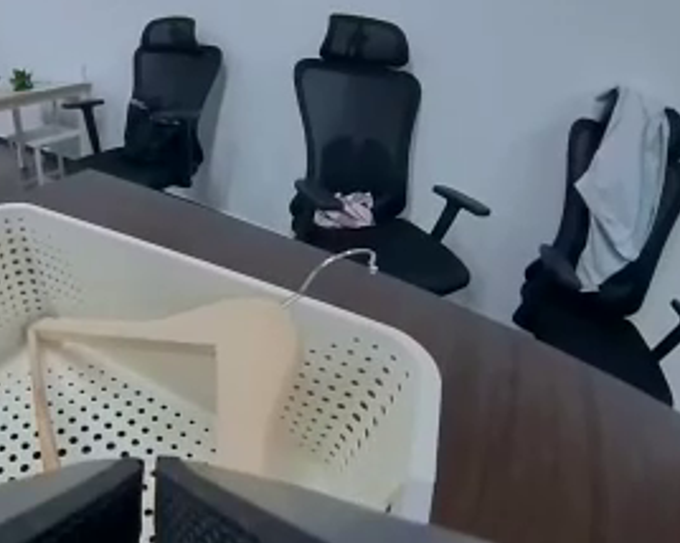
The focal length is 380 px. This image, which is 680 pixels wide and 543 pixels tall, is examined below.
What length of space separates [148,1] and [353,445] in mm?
2349

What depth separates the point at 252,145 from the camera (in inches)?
75.18

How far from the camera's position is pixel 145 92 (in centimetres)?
170.9

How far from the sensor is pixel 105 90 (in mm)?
1990

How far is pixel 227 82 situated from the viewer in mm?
1793

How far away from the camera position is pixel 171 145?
1.610 m

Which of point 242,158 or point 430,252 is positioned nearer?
point 430,252

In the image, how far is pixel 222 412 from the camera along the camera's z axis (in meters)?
0.163

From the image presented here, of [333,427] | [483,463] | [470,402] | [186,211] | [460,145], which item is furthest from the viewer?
[460,145]

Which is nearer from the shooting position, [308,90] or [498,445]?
[498,445]

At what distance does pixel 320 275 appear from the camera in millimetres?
539

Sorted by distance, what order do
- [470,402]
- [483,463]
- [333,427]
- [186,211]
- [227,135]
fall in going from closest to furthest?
[333,427] → [483,463] → [470,402] → [186,211] → [227,135]

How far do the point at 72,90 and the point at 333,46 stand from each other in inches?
61.02

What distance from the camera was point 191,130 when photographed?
160.3 centimetres

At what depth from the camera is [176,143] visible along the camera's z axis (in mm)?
1601

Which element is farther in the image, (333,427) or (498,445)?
(498,445)

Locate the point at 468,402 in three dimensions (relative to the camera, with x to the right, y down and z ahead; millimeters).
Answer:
(138, 131, 418)

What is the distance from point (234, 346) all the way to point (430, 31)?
163.0 cm

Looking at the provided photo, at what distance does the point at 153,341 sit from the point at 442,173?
5.268 ft

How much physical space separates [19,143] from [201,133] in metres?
1.220

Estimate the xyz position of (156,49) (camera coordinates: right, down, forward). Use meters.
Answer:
(-0.836, -1.164, 1.643)

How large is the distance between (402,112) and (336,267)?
118.1 centimetres

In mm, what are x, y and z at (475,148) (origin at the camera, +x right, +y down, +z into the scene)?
(551, -467, 1583)
